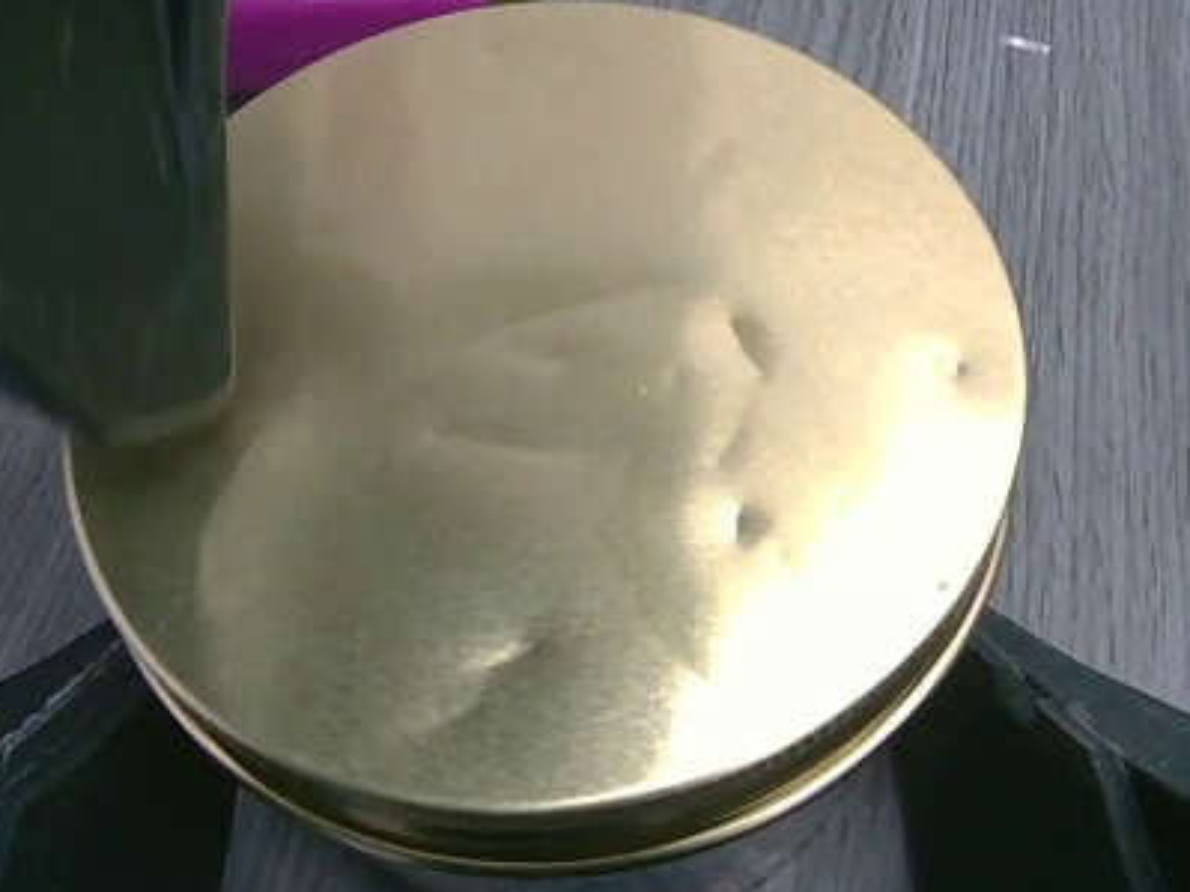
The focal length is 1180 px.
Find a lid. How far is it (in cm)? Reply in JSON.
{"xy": [595, 490], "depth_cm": 9.0}
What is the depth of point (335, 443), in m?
0.09
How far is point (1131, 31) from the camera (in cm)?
20.8
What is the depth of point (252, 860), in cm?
14.6
